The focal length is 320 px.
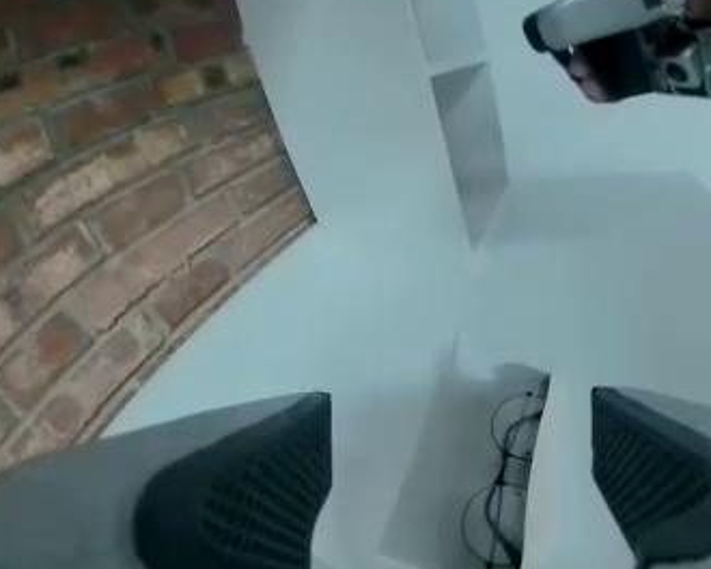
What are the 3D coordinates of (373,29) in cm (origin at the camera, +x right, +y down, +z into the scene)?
(0.1, -25.5, 27.6)

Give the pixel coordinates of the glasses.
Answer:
[509,479]

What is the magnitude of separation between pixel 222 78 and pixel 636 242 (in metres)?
0.615

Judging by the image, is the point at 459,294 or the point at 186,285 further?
the point at 186,285

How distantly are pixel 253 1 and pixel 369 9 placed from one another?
16.8 centimetres

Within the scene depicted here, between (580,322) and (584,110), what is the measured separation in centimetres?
38.5

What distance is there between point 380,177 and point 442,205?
8.5cm

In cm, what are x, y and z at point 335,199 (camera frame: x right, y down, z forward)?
(-3.1, -11.7, 45.5)

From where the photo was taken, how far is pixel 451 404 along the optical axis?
10.74 inches

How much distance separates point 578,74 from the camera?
155 millimetres

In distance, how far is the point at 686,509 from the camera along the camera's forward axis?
3.1cm

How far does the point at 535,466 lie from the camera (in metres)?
0.197

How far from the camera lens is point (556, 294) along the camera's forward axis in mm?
308

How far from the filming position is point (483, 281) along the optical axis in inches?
14.88

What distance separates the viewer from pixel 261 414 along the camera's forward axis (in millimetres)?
80

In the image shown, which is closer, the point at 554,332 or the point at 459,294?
the point at 554,332

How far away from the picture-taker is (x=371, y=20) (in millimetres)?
271

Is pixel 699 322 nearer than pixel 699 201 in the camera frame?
Yes
